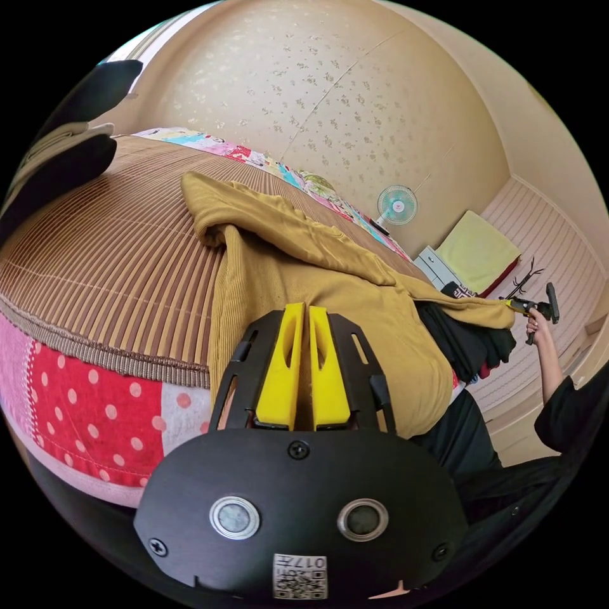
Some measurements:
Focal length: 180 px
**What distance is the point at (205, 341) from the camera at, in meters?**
0.132

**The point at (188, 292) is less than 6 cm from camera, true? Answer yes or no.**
No.

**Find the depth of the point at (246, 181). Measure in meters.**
0.488

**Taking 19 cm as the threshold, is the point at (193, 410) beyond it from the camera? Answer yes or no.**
No.

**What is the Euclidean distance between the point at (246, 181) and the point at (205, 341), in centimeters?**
59.8

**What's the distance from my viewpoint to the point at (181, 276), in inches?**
6.0

